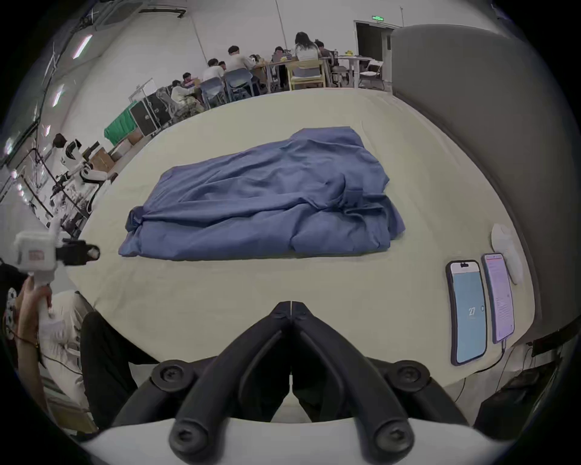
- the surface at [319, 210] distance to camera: 10.8 in
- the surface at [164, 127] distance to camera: 149.5 in
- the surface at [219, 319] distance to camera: 8.8 in
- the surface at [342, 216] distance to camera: 10.4 in
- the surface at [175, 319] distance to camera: 9.0 in
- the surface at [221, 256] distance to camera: 11.0 in
